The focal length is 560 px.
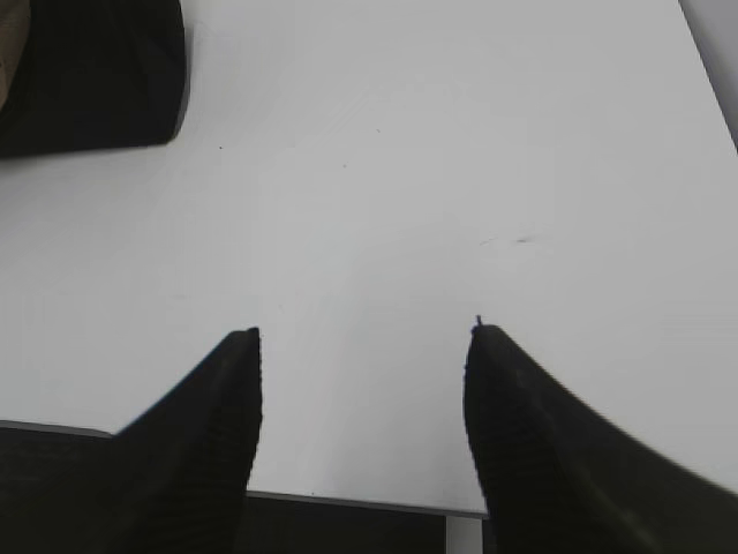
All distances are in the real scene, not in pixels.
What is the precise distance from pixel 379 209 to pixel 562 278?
0.129 m

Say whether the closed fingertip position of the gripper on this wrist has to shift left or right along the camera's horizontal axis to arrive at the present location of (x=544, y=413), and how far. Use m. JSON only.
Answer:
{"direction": "right", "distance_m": 0.027}

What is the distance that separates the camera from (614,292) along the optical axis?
360mm

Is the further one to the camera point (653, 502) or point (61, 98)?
point (61, 98)

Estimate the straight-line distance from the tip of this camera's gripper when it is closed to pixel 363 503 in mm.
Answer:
196

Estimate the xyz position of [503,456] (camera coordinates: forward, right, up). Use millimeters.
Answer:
(97, 22, -34)

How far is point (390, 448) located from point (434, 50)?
13.39 inches

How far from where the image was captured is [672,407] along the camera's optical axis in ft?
1.049

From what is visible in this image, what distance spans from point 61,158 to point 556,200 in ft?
1.174

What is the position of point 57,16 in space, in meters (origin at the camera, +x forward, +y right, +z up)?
(0.351, -0.194, 0.147)

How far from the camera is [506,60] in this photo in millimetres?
484

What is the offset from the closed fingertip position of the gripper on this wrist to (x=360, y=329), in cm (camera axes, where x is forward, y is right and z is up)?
(22.1, -0.6, -1.9)

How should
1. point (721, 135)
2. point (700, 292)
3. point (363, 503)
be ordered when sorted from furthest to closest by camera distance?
point (721, 135) → point (700, 292) → point (363, 503)

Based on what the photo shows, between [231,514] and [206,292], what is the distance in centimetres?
27.2

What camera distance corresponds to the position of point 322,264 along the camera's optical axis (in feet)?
1.207

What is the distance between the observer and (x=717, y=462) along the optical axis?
304mm

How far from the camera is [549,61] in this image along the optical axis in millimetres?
484

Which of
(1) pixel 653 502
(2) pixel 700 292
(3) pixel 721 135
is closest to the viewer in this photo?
(1) pixel 653 502

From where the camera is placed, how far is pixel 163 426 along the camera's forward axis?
0.081 m

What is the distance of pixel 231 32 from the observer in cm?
49.8

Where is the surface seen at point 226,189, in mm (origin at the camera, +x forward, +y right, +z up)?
(402, -103, 47)

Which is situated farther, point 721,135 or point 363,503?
point 721,135

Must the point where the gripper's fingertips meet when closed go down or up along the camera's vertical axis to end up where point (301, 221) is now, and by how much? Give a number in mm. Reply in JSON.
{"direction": "up", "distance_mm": 49}

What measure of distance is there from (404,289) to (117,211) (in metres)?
0.204

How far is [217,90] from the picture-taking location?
45.8cm

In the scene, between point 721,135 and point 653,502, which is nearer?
point 653,502

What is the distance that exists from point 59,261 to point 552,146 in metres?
0.354
